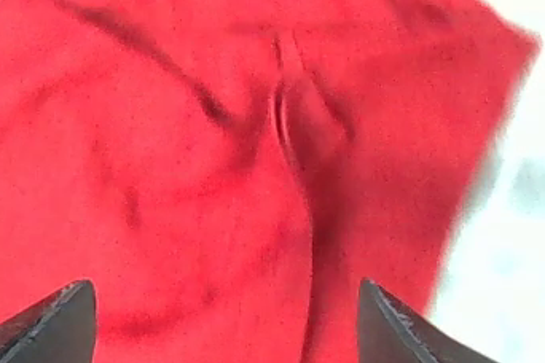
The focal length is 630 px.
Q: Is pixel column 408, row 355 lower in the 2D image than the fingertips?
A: Yes.
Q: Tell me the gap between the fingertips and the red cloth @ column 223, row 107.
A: Estimated at 10.0 centimeters.
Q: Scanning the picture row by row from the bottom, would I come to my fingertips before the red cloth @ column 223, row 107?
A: Yes.
